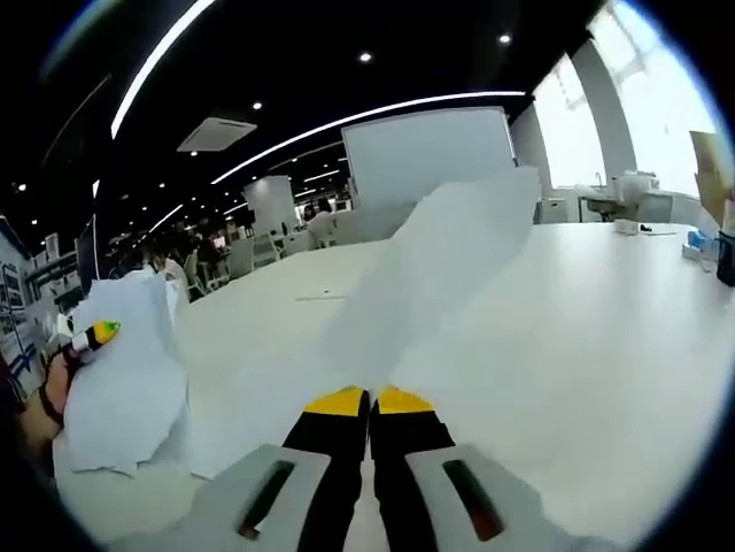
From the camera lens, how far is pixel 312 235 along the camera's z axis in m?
3.666

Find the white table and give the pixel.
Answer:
(597,334)

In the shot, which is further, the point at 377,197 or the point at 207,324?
the point at 377,197

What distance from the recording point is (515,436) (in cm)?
10.7

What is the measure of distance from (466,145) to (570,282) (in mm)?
1055

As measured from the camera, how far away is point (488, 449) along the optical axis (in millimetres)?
107

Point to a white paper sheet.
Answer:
(426, 276)

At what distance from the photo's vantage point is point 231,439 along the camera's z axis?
0.140 m

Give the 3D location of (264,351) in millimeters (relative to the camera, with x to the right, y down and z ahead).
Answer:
(-133, 92, 282)

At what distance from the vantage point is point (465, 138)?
102.8cm

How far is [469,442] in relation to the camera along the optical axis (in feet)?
0.383

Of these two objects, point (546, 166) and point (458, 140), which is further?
point (546, 166)

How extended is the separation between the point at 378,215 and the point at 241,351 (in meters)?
0.933

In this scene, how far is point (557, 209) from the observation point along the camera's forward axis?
7.374ft

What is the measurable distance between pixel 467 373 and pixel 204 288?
2920 mm

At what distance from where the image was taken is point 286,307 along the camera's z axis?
431mm

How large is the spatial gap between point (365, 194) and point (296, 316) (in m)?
0.986

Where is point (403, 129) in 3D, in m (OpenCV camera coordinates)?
(0.185, -0.777, 1.070)

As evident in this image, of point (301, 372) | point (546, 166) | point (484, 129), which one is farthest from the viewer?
point (546, 166)
